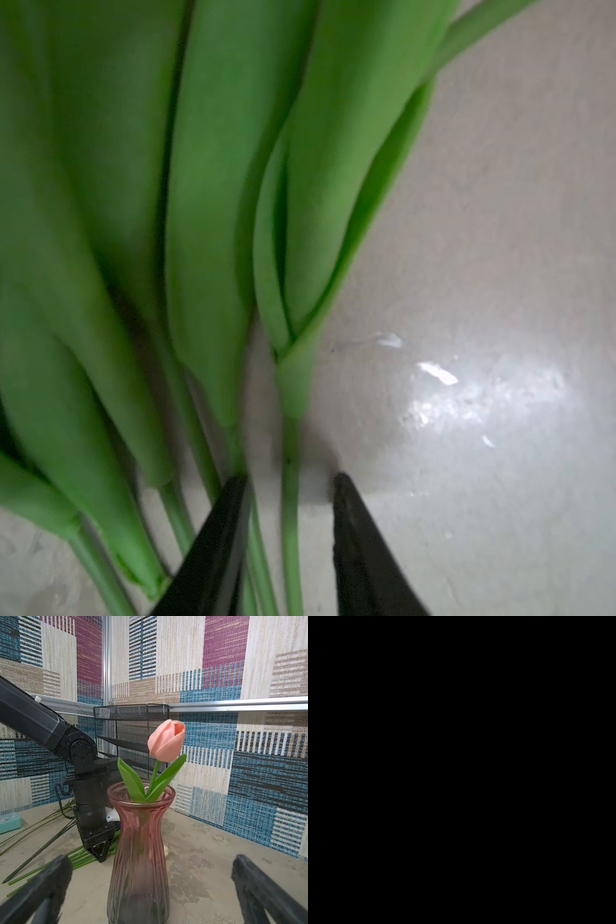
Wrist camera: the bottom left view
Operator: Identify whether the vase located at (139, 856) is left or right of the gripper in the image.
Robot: left
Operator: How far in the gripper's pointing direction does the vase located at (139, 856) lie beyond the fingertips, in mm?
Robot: 102mm
